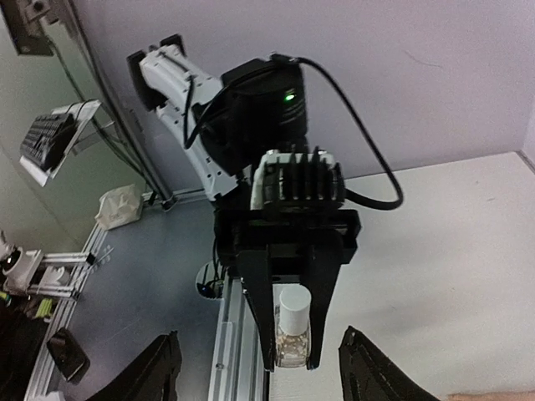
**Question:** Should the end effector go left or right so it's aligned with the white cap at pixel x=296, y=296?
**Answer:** Right.

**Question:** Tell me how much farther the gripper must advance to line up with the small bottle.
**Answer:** 0.038 meters.

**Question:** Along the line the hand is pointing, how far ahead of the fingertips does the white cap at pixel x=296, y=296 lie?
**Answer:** 0.043 meters.

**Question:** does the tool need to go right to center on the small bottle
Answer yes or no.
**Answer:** Yes.

